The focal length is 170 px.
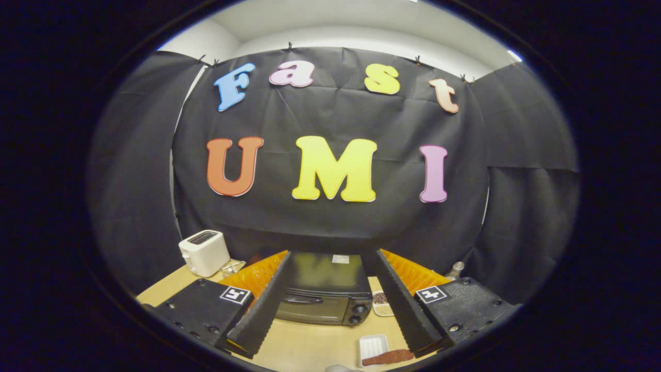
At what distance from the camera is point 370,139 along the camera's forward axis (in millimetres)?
698

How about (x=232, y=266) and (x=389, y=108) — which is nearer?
(x=232, y=266)

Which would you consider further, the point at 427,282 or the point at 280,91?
the point at 280,91

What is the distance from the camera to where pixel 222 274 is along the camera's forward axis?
18.58 inches

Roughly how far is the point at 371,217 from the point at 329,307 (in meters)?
0.488

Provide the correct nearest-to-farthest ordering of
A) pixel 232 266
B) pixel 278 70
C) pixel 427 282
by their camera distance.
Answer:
pixel 427 282
pixel 232 266
pixel 278 70

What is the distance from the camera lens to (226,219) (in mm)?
663

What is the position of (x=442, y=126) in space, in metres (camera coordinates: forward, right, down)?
(0.658, 0.548, -0.362)

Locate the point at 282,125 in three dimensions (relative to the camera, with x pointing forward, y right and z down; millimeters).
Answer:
(678, -240, -327)

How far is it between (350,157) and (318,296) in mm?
601

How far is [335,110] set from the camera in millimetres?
682

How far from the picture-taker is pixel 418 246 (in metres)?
0.700

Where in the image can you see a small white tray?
(373, 347)

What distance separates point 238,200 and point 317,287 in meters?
0.571

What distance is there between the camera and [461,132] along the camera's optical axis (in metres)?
0.640

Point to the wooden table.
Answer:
[304, 346]

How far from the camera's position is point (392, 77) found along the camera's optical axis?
64.9 centimetres

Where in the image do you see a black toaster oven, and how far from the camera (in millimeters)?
(323, 289), 312 millimeters

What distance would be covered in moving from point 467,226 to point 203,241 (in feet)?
4.175

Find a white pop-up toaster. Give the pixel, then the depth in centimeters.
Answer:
(204, 252), 42.9 centimeters

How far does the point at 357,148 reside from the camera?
2.298 ft

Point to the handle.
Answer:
(302, 299)
